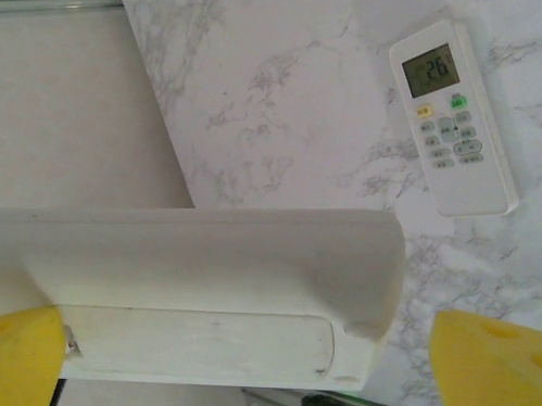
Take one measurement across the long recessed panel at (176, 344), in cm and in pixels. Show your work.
True size ≈ 5.6 cm
Edges: (76, 340), (333, 351)
Apparent size = sqrt((333 - 76)^2 + (351 - 340)^2) = 257 px
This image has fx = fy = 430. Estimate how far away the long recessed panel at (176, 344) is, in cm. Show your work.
Depth = focal length * true size / apparent size = 430 * 5.6 / 257 = 9.4 cm
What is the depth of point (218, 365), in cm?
9.5
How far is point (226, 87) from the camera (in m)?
0.551
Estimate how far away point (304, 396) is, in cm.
56.1
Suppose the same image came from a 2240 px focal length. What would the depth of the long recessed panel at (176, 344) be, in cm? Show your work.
Depth = focal length * true size / apparent size = 2240 * 5.6 / 257 = 48.8 cm
